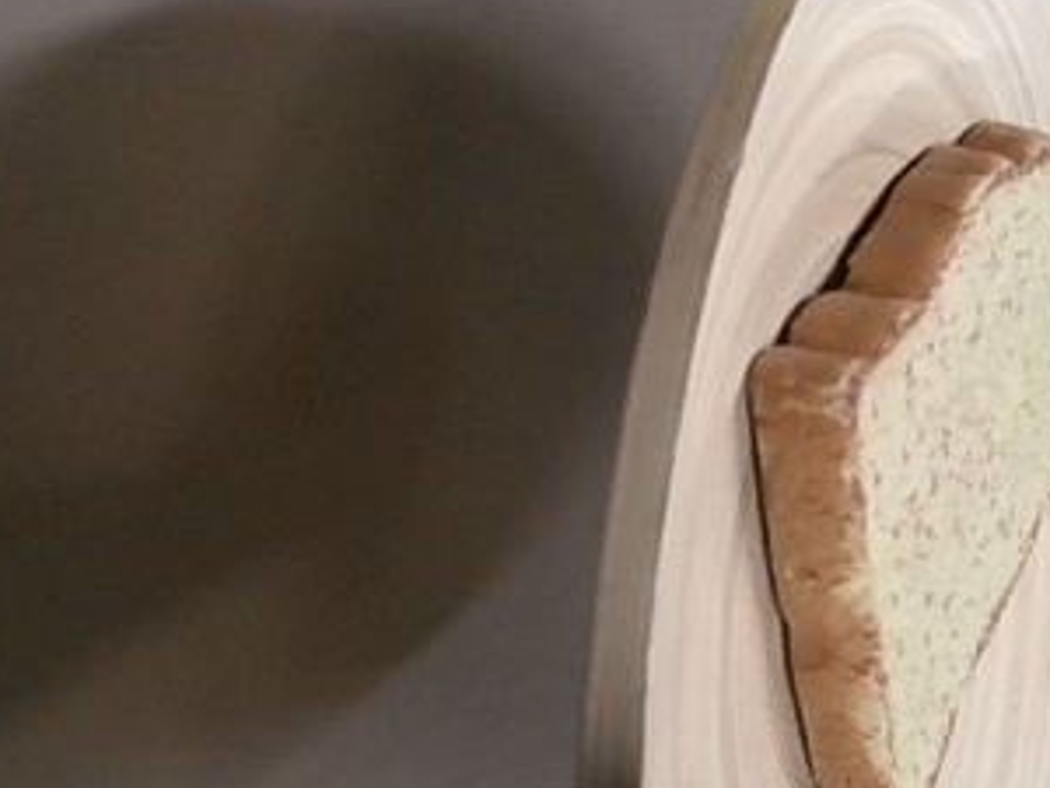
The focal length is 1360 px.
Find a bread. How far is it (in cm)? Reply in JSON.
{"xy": [911, 401], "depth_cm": 24.2}
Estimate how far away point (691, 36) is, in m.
0.364
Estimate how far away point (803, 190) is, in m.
0.225
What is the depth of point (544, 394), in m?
0.332
